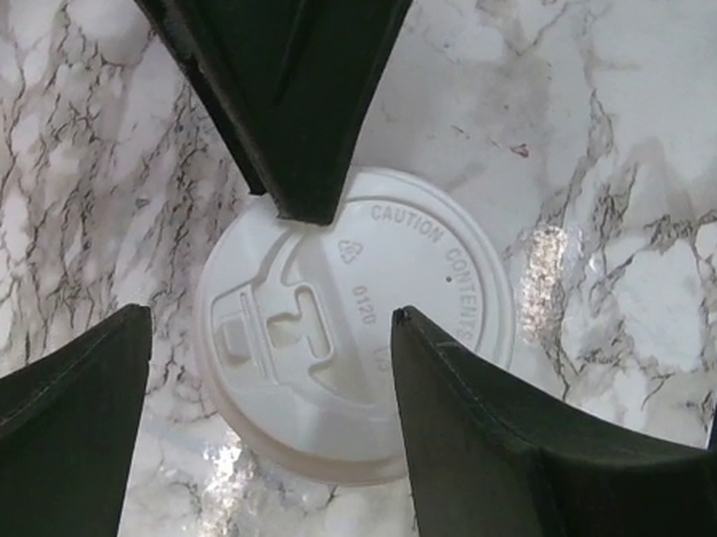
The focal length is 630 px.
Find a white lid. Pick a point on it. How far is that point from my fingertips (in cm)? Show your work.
Where the fingertips would meet: at (269, 322), depth ≈ 14.9 cm
White lid: at (297, 298), depth ≈ 16.8 cm
Ahead = object depth - fingertip depth = 16.8 - 14.9 = 1.9 cm
Right of the fingertips ≈ 0.7 cm
Down from the fingertips ≈ -0.4 cm
Distance = √(ahead² + right² + down²) = √(1.9² + 0.7² + (-0.4)²) = 2.1 cm
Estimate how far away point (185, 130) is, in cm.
31.2
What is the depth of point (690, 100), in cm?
30.1
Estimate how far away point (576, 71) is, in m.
0.307
